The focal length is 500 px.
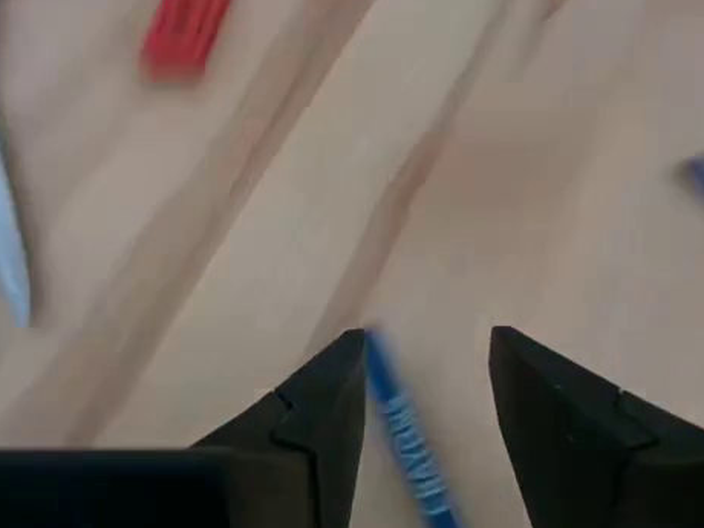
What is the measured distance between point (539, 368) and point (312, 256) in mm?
84

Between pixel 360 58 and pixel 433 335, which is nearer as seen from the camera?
pixel 433 335

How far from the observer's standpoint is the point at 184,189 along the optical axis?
0.506ft

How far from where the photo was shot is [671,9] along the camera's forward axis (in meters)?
0.188

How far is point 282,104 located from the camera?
0.542 ft

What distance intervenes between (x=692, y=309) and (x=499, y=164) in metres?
0.077

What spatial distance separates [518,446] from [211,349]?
0.088m

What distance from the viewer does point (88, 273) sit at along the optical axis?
14.5 centimetres

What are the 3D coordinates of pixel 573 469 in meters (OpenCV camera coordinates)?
(0.031, 0.029, 0.067)

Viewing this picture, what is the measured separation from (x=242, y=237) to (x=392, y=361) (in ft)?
0.190

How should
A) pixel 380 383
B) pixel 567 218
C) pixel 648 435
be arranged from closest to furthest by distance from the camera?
pixel 648 435 → pixel 380 383 → pixel 567 218

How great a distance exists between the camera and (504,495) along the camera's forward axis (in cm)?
13.2

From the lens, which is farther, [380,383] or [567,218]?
[567,218]

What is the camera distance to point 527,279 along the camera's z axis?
151 millimetres

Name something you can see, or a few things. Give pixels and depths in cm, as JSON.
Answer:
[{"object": "blue crayon", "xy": [400, 429], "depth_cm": 13.5}]

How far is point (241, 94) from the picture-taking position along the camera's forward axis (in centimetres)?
16.6

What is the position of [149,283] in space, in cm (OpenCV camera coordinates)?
(-5.8, 0.6, 14.5)

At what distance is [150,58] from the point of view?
0.168 m
